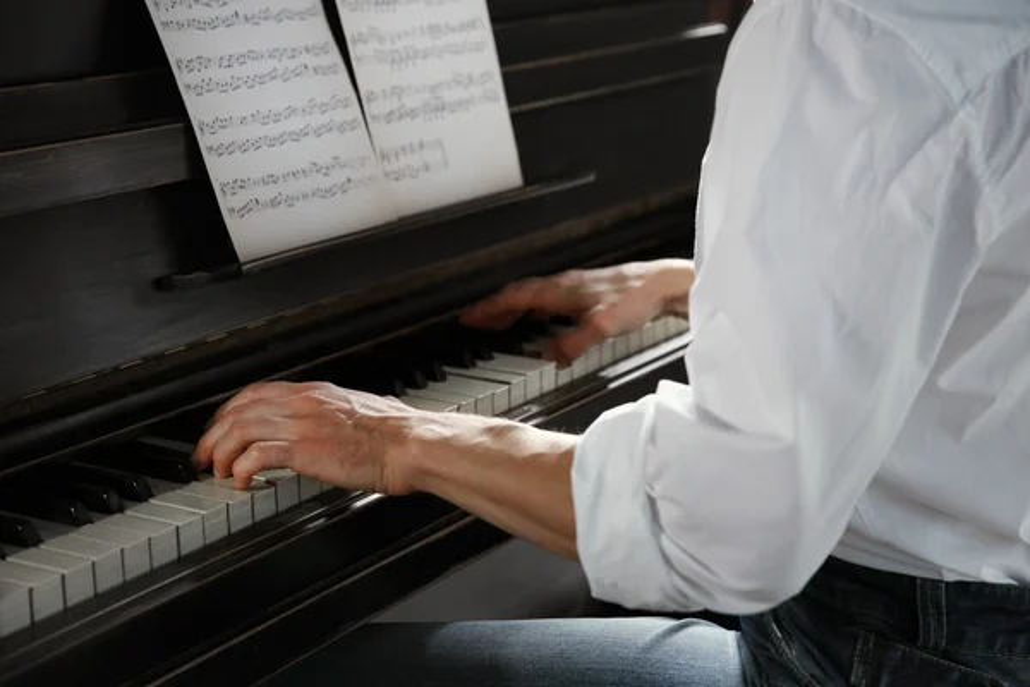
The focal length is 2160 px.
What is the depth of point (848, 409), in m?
1.315
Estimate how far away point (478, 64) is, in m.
1.959
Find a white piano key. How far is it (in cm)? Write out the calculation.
Location: (64, 569)
Endpoints: (18, 550), (95, 591)
Size in the image = sqrt((95 - 18)**2 + (591 - 550)**2) = 87 px
Real size ~ 5.7 cm
Distance = focal length * real size / size in the image = 2160 * 5.7 / 87 = 141.5 cm
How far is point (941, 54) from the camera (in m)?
1.294
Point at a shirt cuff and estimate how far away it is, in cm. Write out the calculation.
Location: (622, 514)
Endpoints: (606, 413), (634, 608)
Size in the image = sqrt((634 - 606)**2 + (608 - 413)**2) = 197 px
Real size ~ 12.8 cm
Distance = focal length * real size / size in the image = 2160 * 12.8 / 197 = 140.3 cm
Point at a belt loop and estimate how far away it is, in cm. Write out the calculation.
Location: (931, 615)
Endpoints: (929, 579), (936, 653)
Size in the image = sqrt((936 - 929)**2 + (653 - 579)**2) = 74 px
Real size ~ 4.9 cm
Distance = focal length * real size / size in the image = 2160 * 4.9 / 74 = 143.0 cm
